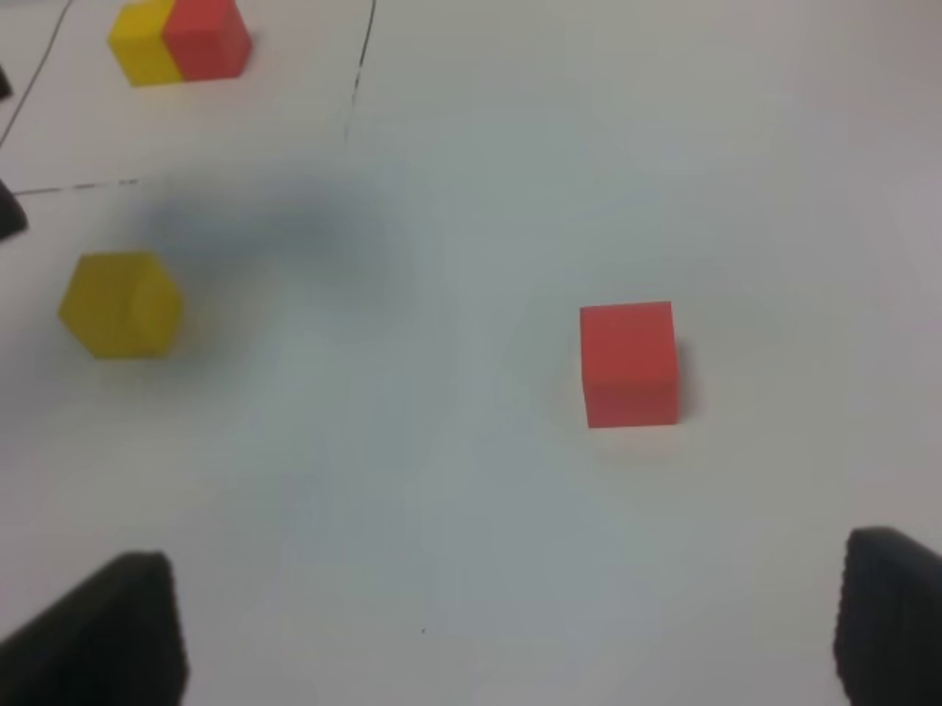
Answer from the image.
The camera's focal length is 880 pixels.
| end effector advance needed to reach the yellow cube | 27.7 centimetres. |
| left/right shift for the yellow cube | 15.7 centimetres to the left. |
